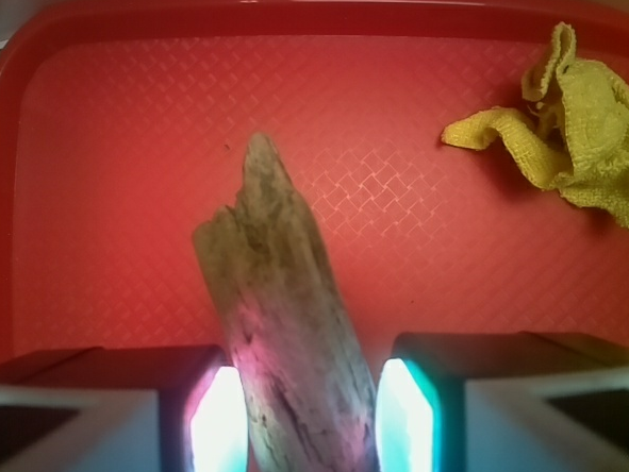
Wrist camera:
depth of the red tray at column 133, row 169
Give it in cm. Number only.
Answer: 18
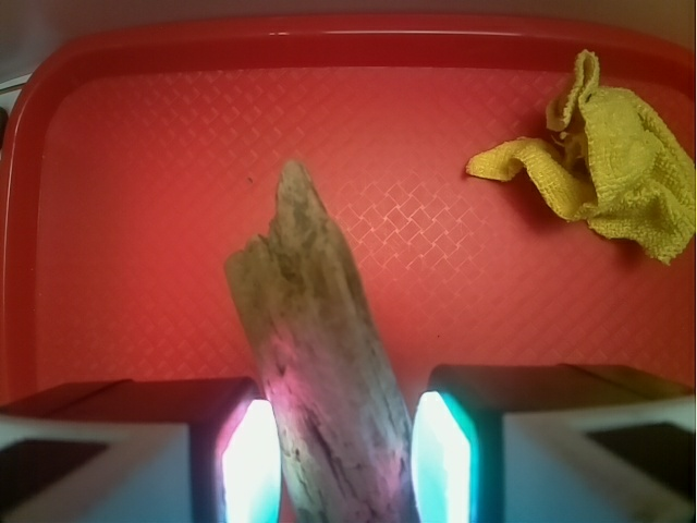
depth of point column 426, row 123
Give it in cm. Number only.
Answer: 17
